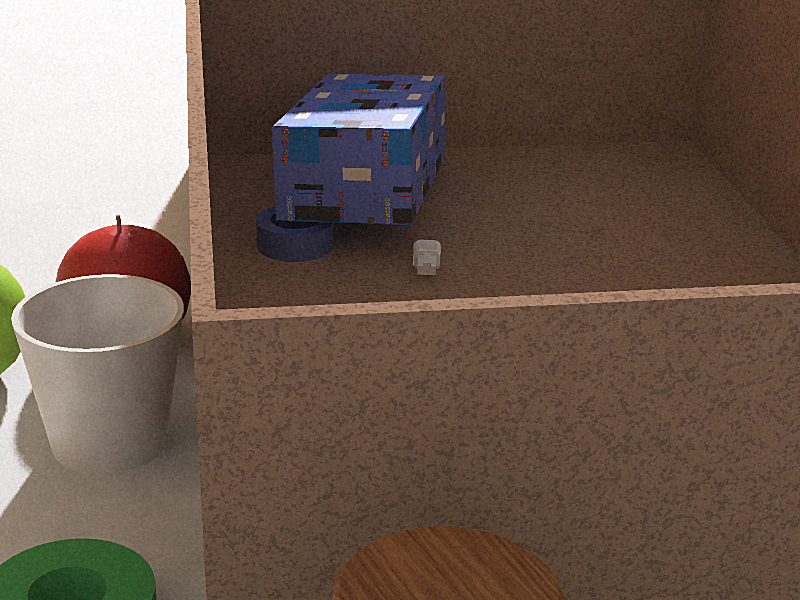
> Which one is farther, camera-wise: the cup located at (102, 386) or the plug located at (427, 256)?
The plug.
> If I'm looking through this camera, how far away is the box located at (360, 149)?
87.6 cm.
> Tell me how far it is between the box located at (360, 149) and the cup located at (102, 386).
28.3 cm.
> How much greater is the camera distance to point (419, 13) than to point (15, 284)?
29.0 cm.
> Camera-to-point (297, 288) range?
86.7 cm.
